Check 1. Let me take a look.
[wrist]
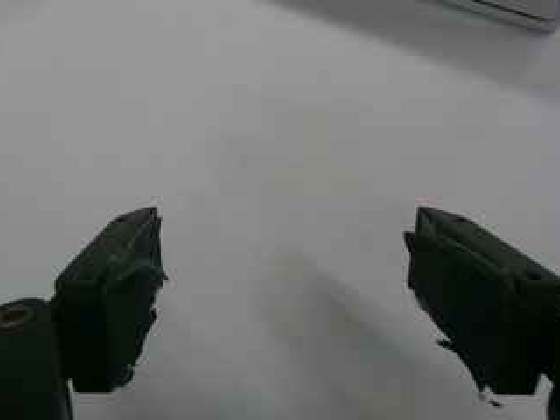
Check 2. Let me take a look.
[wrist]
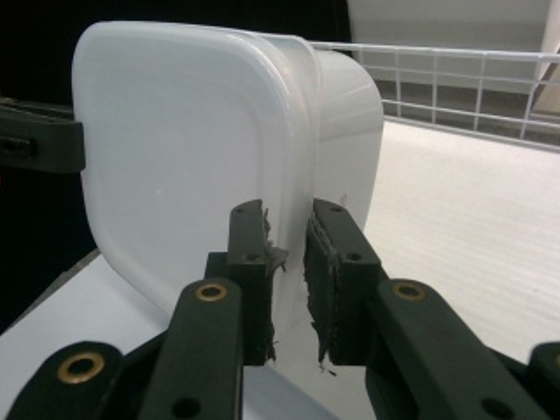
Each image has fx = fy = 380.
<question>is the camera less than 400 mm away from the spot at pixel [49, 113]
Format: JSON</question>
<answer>{"result": true}</answer>
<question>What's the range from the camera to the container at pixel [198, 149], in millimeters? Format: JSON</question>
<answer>{"result_mm": 142}</answer>
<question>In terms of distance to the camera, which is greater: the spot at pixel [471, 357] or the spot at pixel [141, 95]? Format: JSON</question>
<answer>{"result": "spot at pixel [141, 95]"}</answer>
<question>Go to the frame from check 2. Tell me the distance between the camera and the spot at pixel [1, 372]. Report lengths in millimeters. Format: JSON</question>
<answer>{"result_mm": 435}</answer>
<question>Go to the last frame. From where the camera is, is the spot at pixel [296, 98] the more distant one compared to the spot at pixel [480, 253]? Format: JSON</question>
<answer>{"result": false}</answer>
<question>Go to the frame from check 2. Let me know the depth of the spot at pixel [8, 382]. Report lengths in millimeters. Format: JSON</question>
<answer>{"result_mm": 424}</answer>
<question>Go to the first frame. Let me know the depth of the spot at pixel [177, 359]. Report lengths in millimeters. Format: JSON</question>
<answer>{"result_mm": 131}</answer>
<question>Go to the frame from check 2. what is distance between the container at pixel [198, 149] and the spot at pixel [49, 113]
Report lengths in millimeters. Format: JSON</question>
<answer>{"result_mm": 88}</answer>
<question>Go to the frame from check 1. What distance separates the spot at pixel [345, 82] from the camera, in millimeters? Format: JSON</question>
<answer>{"result_mm": 189}</answer>
